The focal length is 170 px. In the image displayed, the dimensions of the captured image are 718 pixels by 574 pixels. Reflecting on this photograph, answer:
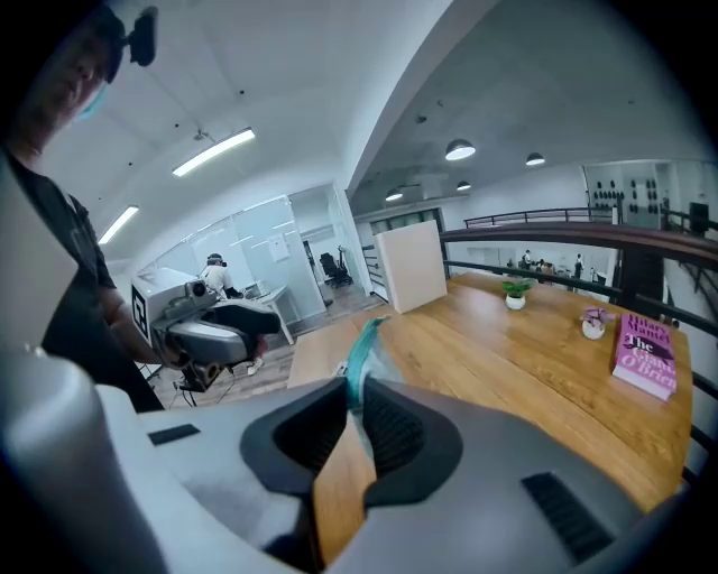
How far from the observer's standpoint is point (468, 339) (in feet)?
1.340

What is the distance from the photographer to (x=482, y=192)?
467.6 cm

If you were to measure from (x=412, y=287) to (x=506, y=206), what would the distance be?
6.331 meters

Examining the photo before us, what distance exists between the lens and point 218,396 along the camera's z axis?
156.1 cm

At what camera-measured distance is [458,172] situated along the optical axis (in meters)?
4.610

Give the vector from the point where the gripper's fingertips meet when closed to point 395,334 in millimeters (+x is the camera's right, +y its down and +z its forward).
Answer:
(126, 85, 439)

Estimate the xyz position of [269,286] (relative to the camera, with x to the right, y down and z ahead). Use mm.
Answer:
(-1657, -124, 2915)

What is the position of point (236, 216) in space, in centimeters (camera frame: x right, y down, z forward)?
(-224.1, -138.8, 252.9)

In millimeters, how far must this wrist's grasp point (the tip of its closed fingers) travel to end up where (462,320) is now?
515

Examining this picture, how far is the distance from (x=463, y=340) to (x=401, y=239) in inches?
15.48

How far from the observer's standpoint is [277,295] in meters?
2.314

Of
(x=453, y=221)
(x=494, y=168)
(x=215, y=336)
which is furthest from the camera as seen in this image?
(x=453, y=221)

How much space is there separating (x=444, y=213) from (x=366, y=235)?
10.518 feet

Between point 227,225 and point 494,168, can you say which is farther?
point 494,168

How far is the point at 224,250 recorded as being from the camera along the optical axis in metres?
2.596

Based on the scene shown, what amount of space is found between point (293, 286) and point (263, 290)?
62.9 cm

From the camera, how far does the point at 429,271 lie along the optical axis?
649mm

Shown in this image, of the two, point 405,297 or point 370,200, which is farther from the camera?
point 370,200

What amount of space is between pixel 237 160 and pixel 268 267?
2.025m

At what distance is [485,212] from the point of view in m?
4.998

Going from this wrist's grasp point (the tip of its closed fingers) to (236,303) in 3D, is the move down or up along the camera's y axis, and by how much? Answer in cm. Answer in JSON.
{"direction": "up", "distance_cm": 4.1}

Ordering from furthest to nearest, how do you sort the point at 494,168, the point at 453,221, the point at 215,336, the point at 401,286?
the point at 453,221
the point at 494,168
the point at 401,286
the point at 215,336

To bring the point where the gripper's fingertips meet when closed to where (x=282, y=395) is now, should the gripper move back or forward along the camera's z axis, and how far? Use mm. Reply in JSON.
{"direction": "back", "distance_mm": 32}

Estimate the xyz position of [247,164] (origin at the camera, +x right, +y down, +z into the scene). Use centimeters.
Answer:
(-197.5, -227.5, 223.2)

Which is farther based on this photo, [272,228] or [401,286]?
[272,228]

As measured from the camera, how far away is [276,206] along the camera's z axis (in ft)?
8.839

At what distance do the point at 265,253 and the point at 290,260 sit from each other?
1.548 ft
